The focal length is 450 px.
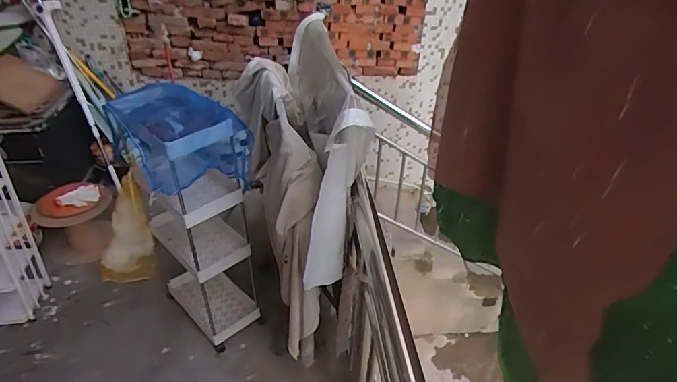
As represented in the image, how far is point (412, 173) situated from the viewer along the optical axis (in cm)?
287.5

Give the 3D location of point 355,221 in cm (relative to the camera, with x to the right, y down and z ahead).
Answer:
(4.5, 8.1, 122.2)

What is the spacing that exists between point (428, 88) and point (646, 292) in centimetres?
193.3

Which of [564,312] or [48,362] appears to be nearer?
[564,312]

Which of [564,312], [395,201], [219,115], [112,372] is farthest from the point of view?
[395,201]

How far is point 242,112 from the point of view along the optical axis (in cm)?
144.1

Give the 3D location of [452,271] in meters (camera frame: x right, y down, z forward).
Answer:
(0.651, 0.460, 2.598)

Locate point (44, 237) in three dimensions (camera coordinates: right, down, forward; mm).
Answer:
(-1237, 197, 1905)

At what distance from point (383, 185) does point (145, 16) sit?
1.614 metres

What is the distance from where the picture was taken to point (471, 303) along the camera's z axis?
2.746 metres

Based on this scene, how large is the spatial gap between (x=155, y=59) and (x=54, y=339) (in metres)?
1.276

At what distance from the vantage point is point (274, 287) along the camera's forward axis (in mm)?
1833

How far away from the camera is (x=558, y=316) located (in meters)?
0.955

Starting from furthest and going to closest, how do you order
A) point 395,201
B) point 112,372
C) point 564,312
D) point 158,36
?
point 395,201
point 158,36
point 112,372
point 564,312

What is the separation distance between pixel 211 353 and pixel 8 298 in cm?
79.1

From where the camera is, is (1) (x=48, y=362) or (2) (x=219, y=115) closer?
(2) (x=219, y=115)

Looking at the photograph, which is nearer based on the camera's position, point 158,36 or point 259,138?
point 259,138

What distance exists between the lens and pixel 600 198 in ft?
2.680

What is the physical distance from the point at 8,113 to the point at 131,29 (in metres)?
0.663

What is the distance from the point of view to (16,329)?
1.681 m

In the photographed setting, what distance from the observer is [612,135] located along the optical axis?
78.4 centimetres

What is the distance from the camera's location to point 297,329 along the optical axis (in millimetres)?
1377

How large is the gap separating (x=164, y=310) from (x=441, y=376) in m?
1.698
